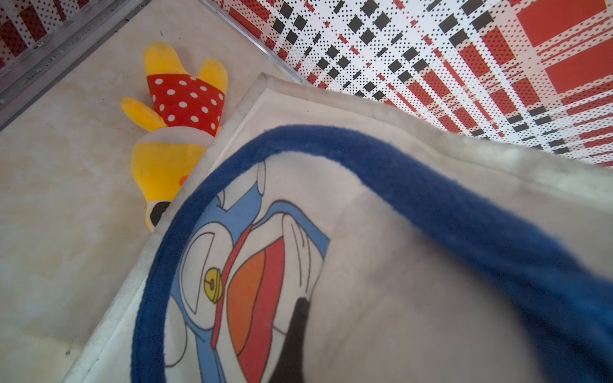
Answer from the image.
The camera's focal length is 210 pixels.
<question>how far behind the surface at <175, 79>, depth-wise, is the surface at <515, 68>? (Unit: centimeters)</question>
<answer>around 11.0 cm</answer>
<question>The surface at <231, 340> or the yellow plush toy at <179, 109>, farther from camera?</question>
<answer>the yellow plush toy at <179, 109></answer>
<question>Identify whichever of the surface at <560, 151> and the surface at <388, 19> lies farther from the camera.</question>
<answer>the surface at <560, 151></answer>
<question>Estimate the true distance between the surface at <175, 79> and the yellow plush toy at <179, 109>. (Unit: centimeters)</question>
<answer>around 4.0 cm</answer>
